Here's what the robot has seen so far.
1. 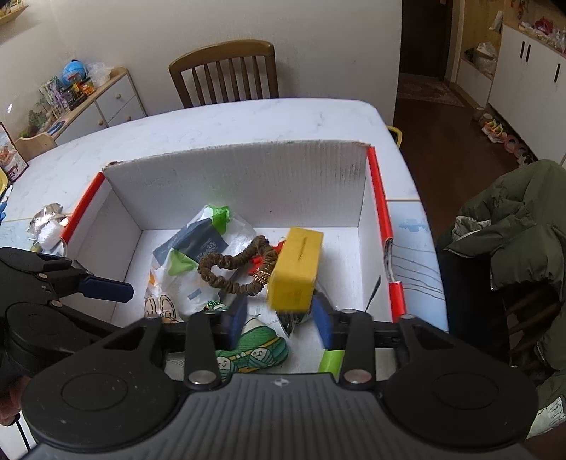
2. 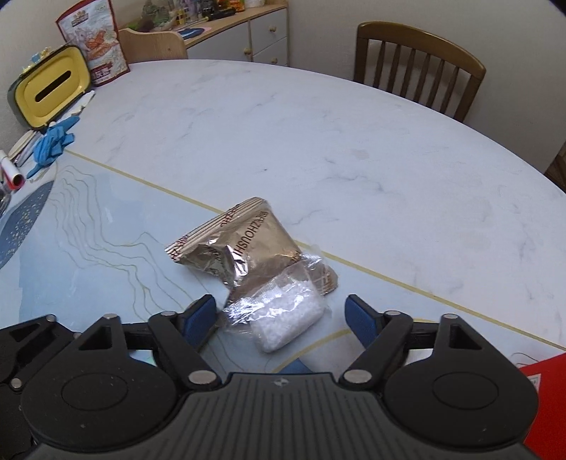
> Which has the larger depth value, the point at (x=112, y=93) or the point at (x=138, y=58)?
the point at (x=138, y=58)
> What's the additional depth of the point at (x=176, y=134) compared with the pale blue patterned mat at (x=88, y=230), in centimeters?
~7.2 cm
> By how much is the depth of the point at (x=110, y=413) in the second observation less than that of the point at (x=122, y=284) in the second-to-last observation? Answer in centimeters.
16.4 cm
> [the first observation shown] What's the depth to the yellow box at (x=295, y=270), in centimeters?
~17.6 cm
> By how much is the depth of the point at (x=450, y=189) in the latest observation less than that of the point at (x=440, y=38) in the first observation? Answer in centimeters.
148.3 cm
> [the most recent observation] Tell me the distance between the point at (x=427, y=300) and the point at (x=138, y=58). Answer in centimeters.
~76.6 cm
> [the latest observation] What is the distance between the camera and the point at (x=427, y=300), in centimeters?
~18.5 cm
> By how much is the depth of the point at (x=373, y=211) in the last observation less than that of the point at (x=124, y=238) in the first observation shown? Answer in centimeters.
5.1 cm
